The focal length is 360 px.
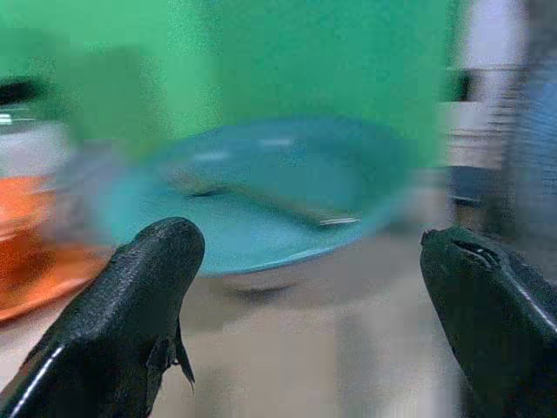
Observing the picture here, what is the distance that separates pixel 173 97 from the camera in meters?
0.40

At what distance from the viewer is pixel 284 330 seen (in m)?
0.23

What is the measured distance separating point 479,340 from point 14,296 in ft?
1.11

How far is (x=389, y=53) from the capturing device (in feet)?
1.01

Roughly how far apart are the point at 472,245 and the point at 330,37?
0.29 meters

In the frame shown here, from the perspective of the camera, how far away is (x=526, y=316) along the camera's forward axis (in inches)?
2.41

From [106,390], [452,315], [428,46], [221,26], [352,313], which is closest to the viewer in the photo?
[106,390]

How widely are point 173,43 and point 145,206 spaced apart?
217mm

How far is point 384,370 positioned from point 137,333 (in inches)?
6.77

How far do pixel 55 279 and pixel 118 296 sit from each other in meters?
0.29

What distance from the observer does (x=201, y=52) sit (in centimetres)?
36.6

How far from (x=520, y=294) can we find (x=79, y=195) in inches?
12.24

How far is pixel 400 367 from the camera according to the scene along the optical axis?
0.651 feet

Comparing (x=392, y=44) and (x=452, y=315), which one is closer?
(x=452, y=315)

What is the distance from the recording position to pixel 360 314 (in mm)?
234

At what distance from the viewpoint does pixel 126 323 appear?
2.42 inches

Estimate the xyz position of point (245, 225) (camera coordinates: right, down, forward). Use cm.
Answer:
(-2.5, 1.0, 24.6)

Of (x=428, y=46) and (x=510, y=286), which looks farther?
(x=428, y=46)

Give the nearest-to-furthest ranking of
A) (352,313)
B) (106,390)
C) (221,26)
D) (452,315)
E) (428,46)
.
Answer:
(106,390)
(452,315)
(352,313)
(428,46)
(221,26)

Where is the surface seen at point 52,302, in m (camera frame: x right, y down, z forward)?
(-0.181, 0.073, 0.276)

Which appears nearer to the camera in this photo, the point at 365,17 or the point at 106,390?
the point at 106,390

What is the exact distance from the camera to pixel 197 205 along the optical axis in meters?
0.27

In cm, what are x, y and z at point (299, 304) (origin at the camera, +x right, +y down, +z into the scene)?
(1.3, 6.6, 24.7)
